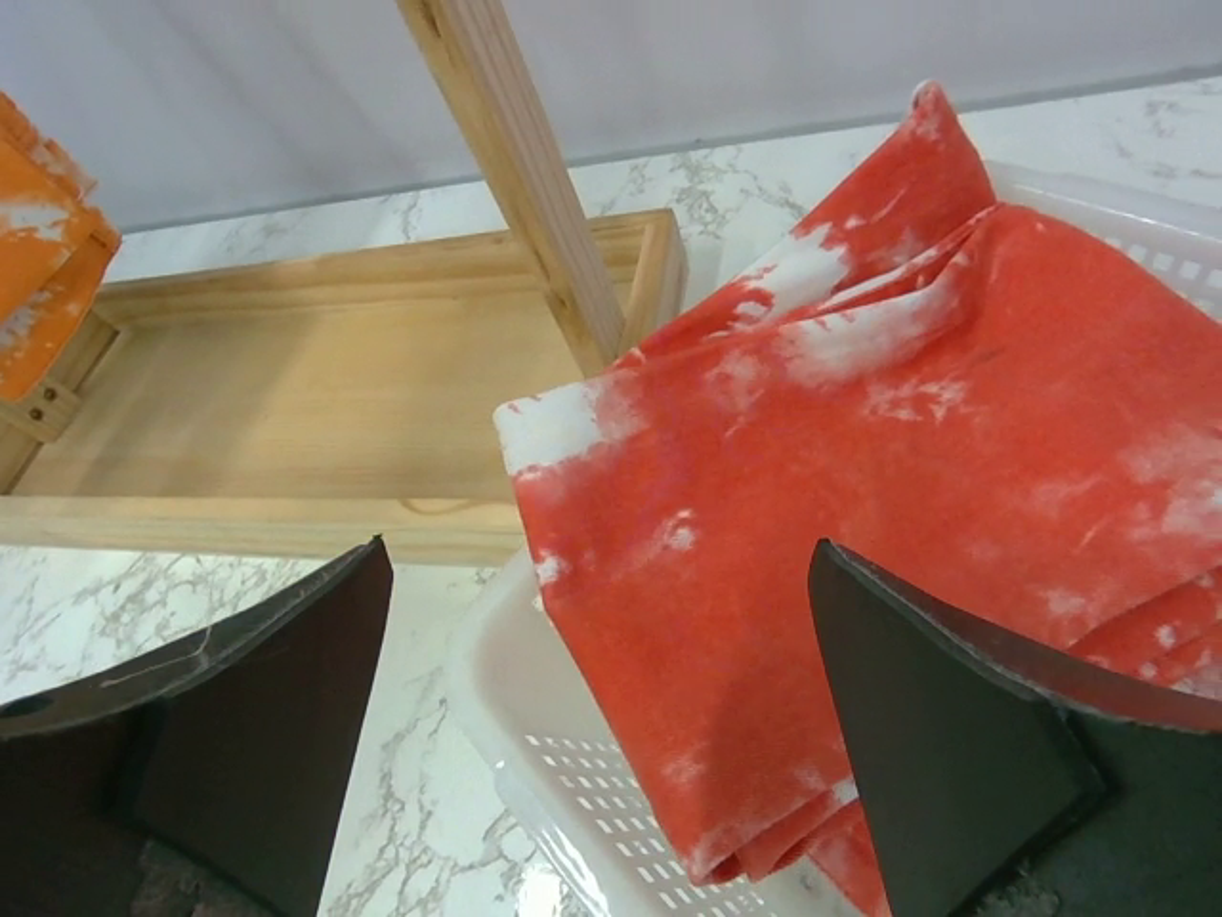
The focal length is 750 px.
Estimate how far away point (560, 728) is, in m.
0.300
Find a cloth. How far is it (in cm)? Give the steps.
Location: (944, 383)
Edge pixels: (609, 723), (1174, 295)
Size in the image = sqrt((1174 - 609)**2 + (723 - 295)**2) = 709 px
Actual size ~ 25.3 cm
Depth = focal length * actual size / size in the image = 750 * 25.3 / 709 = 26.8 cm
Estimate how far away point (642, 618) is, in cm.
25.6
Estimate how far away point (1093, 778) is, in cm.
6.3
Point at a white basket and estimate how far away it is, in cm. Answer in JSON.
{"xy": [520, 696], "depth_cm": 28.9}
